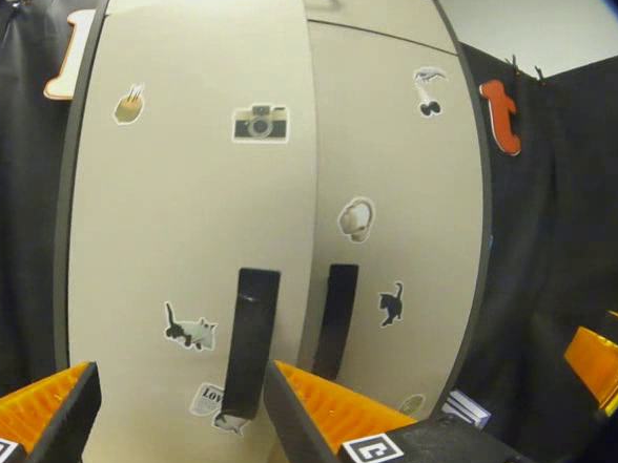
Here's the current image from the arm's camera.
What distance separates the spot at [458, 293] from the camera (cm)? I'd say 41.4 cm.
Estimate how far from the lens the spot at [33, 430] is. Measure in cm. Maybe 5.9 cm.
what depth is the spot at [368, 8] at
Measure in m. 0.401 m or so.
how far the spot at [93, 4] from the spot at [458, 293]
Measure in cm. About 113.6 cm.
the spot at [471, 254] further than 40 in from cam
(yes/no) No
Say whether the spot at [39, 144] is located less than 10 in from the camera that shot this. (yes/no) No
